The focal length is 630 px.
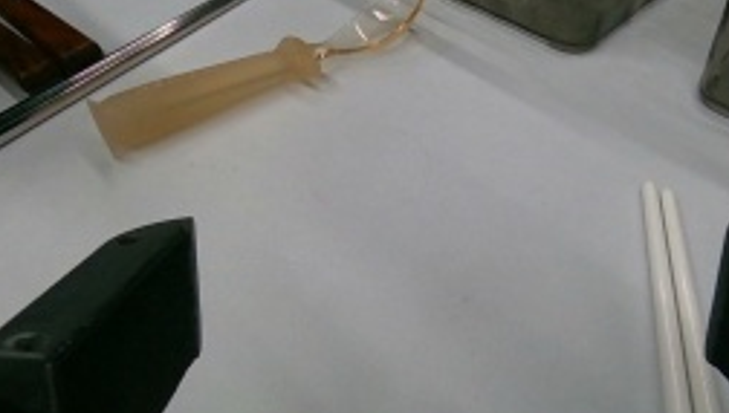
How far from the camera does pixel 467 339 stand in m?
0.157

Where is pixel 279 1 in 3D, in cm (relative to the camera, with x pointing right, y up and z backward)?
(-3.7, 9.0, -27.6)

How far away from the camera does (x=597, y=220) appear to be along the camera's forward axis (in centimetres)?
17.7

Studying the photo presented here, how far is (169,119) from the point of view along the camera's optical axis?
216mm

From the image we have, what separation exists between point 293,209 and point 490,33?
11.0cm

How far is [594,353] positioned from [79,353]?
12.3 centimetres

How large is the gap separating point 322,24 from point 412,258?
12.7 cm

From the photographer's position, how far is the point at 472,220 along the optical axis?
18.2cm

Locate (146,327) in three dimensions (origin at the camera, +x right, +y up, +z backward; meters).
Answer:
(-0.026, -0.014, -0.076)

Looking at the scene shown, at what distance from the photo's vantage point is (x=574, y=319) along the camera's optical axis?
15.7cm

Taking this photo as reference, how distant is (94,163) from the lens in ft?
0.714

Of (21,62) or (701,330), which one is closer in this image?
(701,330)

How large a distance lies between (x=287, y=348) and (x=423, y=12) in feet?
0.513

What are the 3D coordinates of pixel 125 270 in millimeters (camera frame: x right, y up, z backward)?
(-28, -8, -76)

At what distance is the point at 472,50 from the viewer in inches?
9.32

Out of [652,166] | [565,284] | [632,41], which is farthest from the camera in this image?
[632,41]

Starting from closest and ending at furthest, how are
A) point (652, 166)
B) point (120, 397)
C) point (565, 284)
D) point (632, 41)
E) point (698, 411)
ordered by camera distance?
point (120, 397) < point (698, 411) < point (565, 284) < point (652, 166) < point (632, 41)

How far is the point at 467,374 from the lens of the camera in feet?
0.495

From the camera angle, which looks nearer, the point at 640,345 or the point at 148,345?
the point at 148,345

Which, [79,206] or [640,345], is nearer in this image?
[640,345]

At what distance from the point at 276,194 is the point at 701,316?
0.407 ft

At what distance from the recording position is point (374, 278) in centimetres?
17.3
